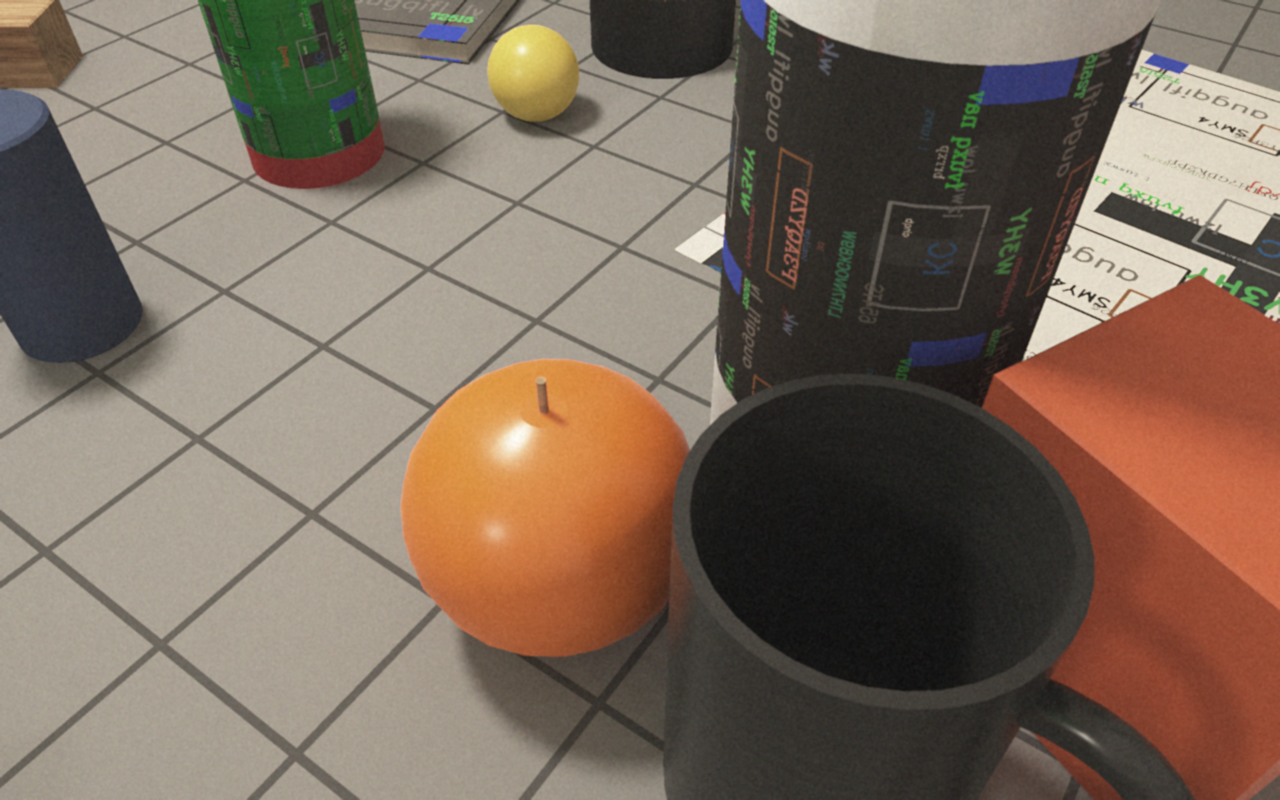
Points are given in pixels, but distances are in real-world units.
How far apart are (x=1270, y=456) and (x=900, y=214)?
89mm

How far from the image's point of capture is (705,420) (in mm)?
332

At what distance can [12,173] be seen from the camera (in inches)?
11.88

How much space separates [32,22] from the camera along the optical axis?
1.547 feet

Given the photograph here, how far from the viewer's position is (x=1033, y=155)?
0.200 m

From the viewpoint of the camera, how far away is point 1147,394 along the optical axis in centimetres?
21.1

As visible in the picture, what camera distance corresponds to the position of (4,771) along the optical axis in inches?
9.75

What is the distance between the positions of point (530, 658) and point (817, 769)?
120 mm

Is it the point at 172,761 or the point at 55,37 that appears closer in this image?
the point at 172,761

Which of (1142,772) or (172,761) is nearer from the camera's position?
(1142,772)

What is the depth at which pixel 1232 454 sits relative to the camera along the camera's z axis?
0.652ft

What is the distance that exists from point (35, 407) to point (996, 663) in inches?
12.46

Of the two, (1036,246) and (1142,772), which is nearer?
(1142,772)

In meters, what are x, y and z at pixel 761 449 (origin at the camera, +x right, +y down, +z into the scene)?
(0.025, 0.010, 0.203)

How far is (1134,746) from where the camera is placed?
157 mm

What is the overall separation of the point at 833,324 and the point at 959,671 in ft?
0.283

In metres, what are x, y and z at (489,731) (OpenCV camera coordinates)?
(-0.039, 0.086, 0.255)

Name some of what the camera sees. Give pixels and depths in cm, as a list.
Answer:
- ball [533, 73]: 43.8 cm
